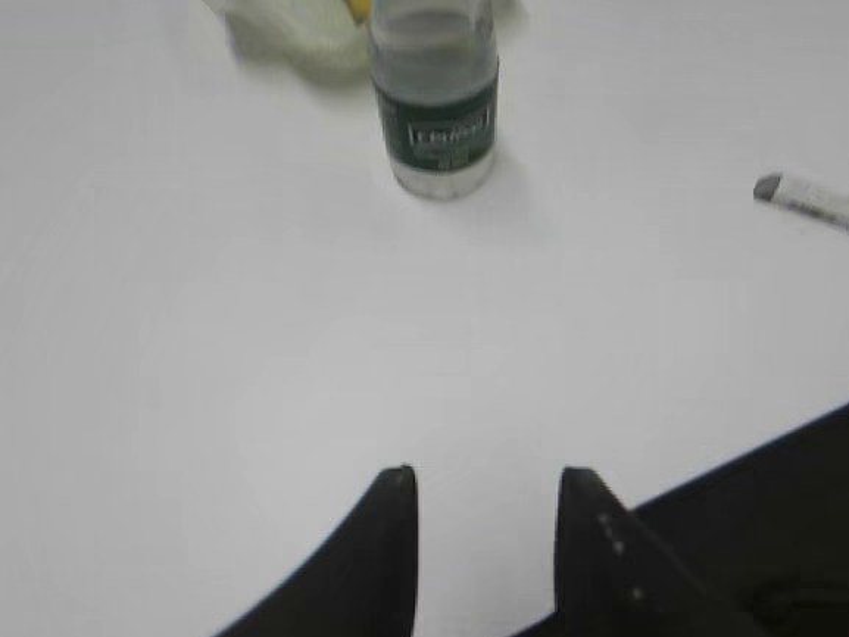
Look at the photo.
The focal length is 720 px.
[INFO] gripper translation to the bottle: Left by 0.021 metres, then up by 0.072 metres, then forward by 0.240 metres
